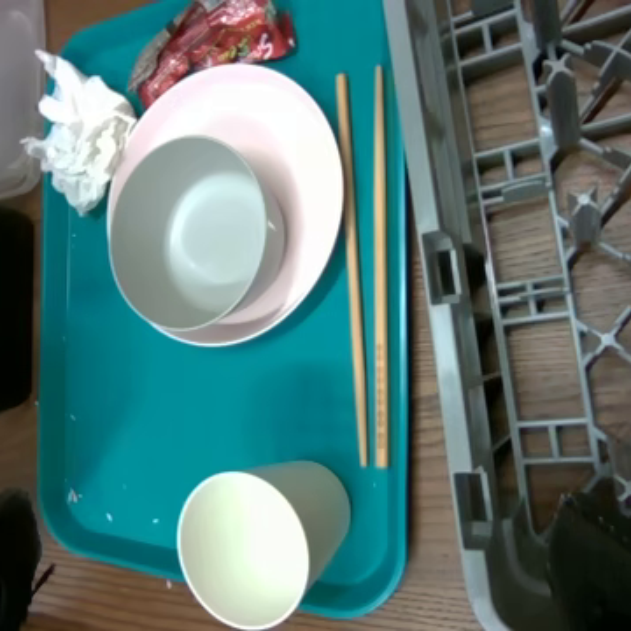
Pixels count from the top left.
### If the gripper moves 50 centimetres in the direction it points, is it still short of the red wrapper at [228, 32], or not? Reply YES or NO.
NO

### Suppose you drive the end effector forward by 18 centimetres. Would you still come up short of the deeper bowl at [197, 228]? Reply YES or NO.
YES

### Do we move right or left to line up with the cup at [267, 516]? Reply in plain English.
Confirmed: left.

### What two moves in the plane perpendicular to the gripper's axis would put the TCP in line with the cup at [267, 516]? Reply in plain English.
The in-plane displacement from the gripper axis to the cup at [267, 516] amounts to 1.3 centimetres to the left and 14.2 centimetres down.

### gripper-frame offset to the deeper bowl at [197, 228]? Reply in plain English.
Move 6.8 centimetres to the left, 4.0 centimetres down and 31.1 centimetres forward.

